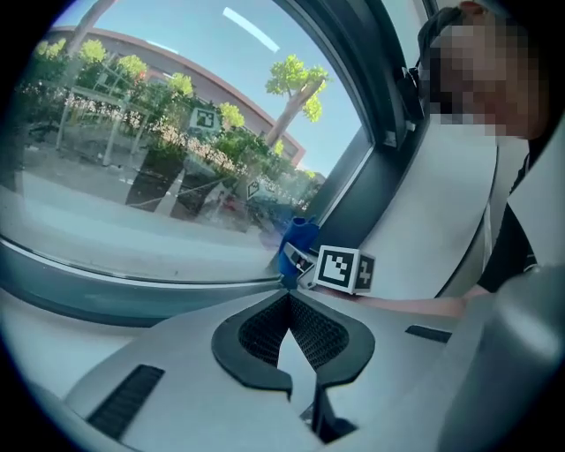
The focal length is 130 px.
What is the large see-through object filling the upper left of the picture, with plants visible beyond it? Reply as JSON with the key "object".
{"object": "window"}
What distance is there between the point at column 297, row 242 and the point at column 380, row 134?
Around 39.5 cm.
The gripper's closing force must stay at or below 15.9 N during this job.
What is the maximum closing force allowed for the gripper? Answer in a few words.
15.9 N at most
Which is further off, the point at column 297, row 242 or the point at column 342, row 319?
The point at column 297, row 242 is the farther one.
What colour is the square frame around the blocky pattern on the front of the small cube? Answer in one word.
Black
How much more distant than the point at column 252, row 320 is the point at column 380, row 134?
Around 23.2 cm deeper.
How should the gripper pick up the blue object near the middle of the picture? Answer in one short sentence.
Close the jaws gently around its sides and lift it slowly.
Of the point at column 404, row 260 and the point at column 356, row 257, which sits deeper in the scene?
The point at column 404, row 260 lies farther out.
